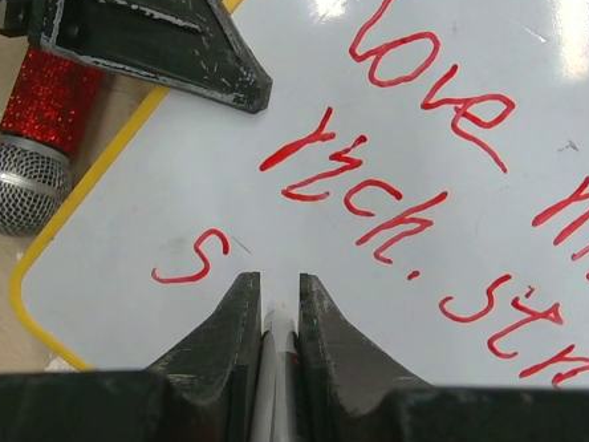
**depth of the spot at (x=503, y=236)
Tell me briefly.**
The camera is separated from the spot at (x=503, y=236) by 20.1 cm.

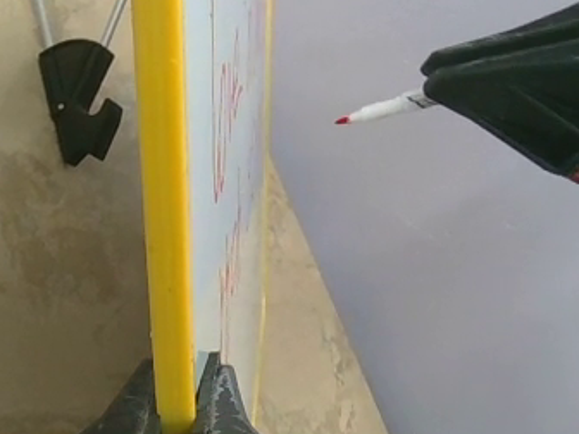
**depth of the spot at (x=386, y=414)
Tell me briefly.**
The camera is separated from the spot at (x=386, y=414) by 68.4 cm.

